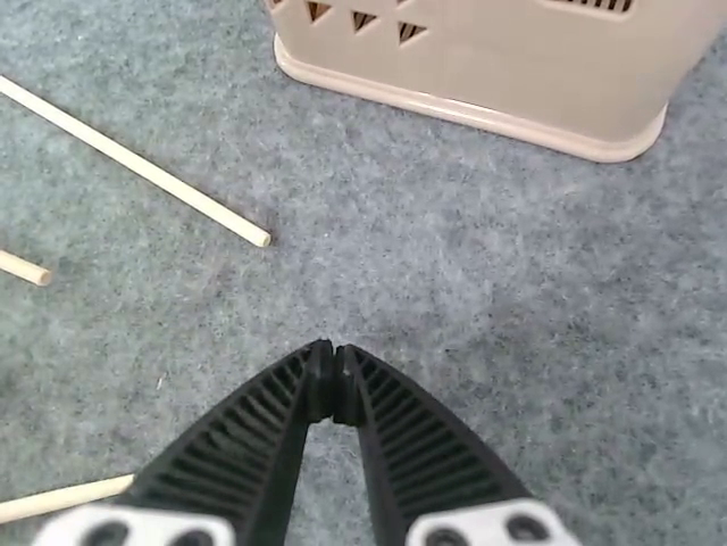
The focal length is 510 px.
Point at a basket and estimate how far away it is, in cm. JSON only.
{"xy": [478, 69], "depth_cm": 16.2}
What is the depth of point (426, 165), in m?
0.182
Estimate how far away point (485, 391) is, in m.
0.154
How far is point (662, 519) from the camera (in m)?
0.139
